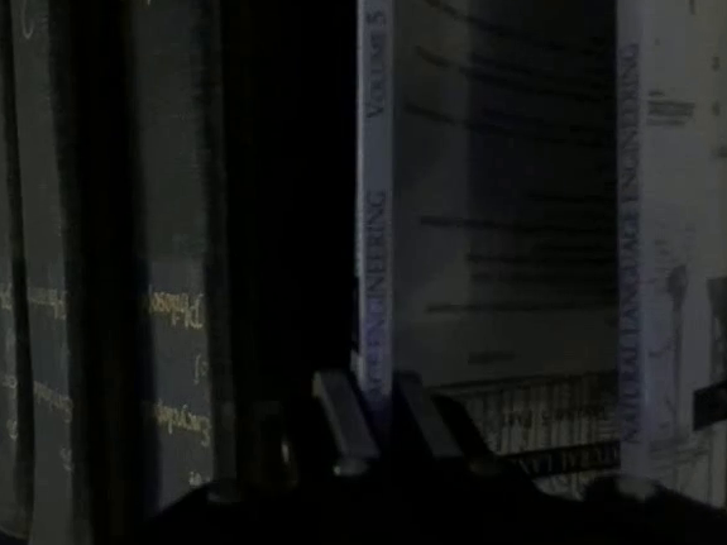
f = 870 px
**I'm trying to tell which is farther from the camera, the Natural Language Engineering issue near (634, 166) or the spot at pixel (500, 276).**
the spot at pixel (500, 276)

**From the camera's point of view, is the spot at pixel (181, 448) more than 10 cm away? (yes/no)**
yes

**Need the closer of the spot at pixel (34, 535) and the spot at pixel (629, 349) to the camera.**
the spot at pixel (629, 349)

**What's the spatial distance between the Natural Language Engineering issue near (634, 166) and the spot at pixel (206, 134)? Roughly is fine.**
approx. 9 cm

**How far would I have to move to get from the spot at pixel (443, 280) to the spot at pixel (629, 349) in a straight line? Roughly is fine.**
approx. 4 cm

**How far away does the spot at pixel (443, 280) sit from the point where this was shot? Roughly is fine.**
approx. 18 cm

**How far is it from the spot at pixel (181, 448) over to the spot at pixel (500, 276)? Roughly is fine.**
approx. 8 cm

**Estimate the camera's range to the spot at pixel (206, 134). Roughly is fine.**
approx. 19 cm

